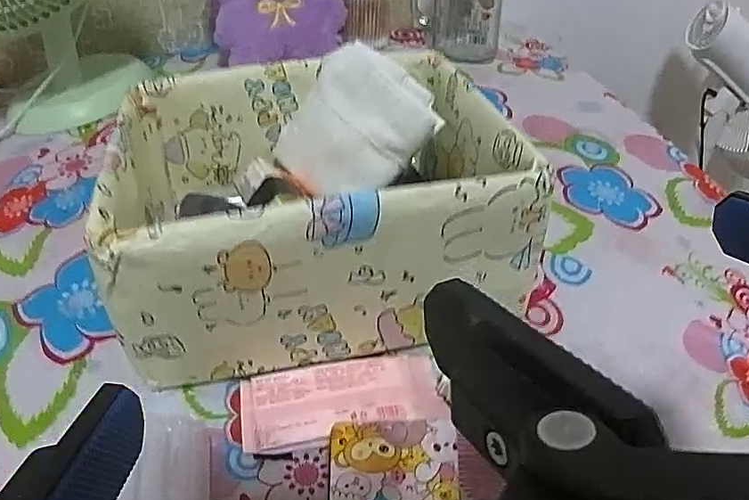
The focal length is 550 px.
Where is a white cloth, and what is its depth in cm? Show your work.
Position in the image: (368, 114)
Opposite edges: (312, 91), (404, 169)
Size in the image = √((404 - 312)² + (169 - 91)²) = 121 px
Physical size ≈ 6.8 cm
Depth = focal length · physical size / size in the image = 550 · 6.8 / 121 = 30.9 cm
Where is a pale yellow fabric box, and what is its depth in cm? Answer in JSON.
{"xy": [289, 283], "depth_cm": 21.8}
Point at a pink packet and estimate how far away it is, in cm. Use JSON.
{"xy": [289, 408], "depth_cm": 23.6}
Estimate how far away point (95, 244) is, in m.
0.186
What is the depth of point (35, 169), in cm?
42.4
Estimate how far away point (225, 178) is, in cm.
34.7
